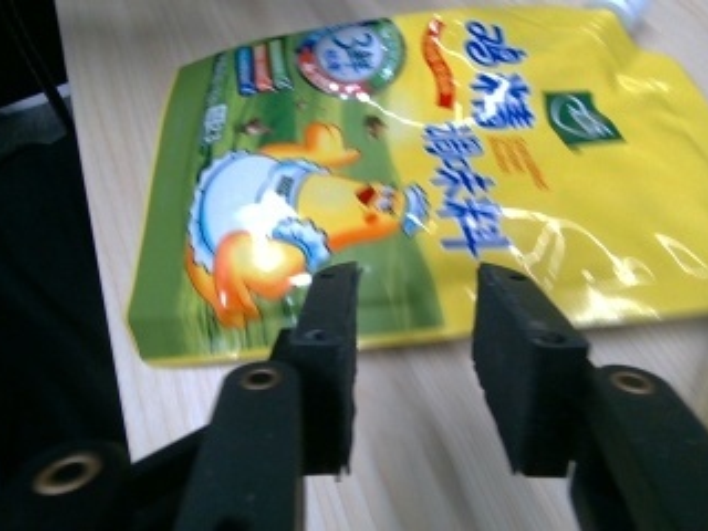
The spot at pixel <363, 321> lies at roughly 14.5 centimetres from the camera.
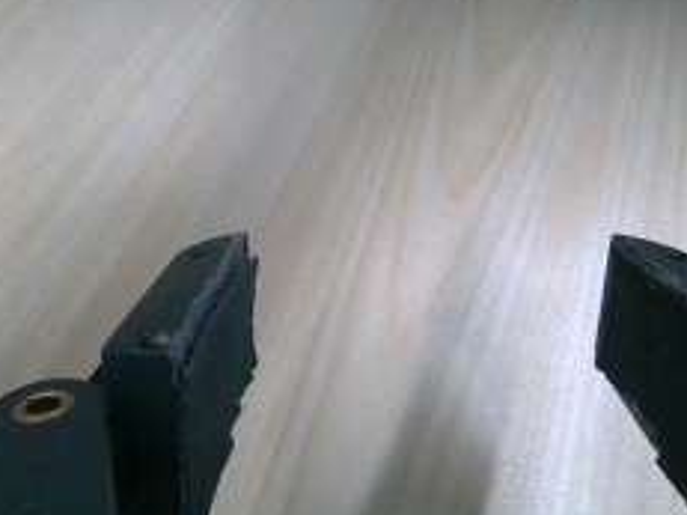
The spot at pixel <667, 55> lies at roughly 18.5 centimetres from the camera.
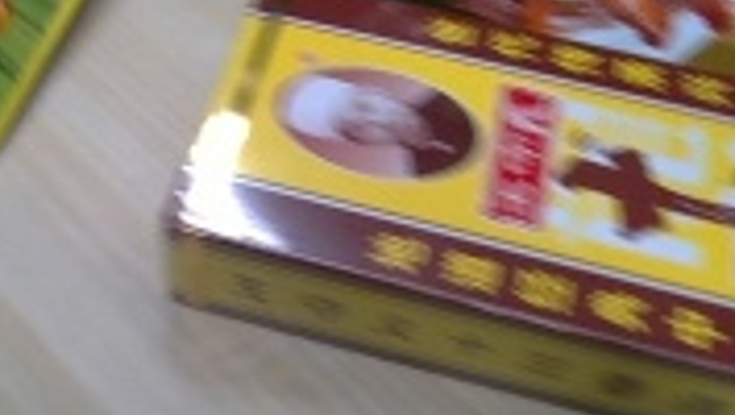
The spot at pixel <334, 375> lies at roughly 14.9 centimetres from the camera.
